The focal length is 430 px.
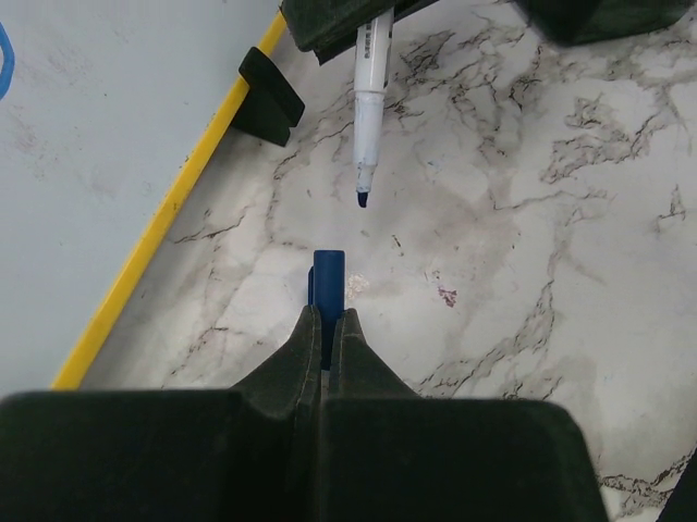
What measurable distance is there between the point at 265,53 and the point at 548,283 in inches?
5.99

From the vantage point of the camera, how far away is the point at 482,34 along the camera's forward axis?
236 millimetres

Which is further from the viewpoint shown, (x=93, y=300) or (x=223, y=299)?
(x=223, y=299)

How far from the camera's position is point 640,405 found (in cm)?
16.8

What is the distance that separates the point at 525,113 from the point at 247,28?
0.14 metres

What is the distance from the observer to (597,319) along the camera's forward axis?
7.05 inches

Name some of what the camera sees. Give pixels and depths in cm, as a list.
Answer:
- blue cap (328,277): 14.3 cm
- marker (370,65): 11.9 cm

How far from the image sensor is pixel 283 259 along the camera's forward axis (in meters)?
0.17

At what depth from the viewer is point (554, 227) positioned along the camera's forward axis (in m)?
0.19

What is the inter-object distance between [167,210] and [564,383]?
6.29 inches

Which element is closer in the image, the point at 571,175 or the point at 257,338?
the point at 257,338

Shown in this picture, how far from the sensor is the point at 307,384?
84mm

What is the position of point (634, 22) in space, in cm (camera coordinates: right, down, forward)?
(16.3, -14.0, 24.3)

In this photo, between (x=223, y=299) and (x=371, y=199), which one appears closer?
(x=223, y=299)

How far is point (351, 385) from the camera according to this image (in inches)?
3.27

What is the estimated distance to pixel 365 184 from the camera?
0.13 m

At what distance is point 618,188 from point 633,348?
3.16 inches

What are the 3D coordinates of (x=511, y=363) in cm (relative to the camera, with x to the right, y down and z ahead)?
(6.3, 3.8, 16.6)
